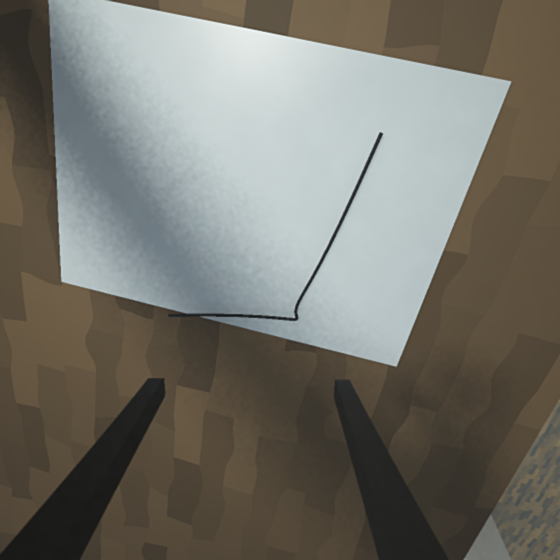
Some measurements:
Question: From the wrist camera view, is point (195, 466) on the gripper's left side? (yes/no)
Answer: yes

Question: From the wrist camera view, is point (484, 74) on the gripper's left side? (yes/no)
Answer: no

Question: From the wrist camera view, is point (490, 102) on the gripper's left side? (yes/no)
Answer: no

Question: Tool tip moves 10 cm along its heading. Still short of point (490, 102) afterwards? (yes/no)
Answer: yes

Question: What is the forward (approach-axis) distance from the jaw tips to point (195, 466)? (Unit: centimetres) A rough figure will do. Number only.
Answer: 28

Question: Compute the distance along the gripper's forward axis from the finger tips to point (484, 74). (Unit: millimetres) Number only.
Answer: 189

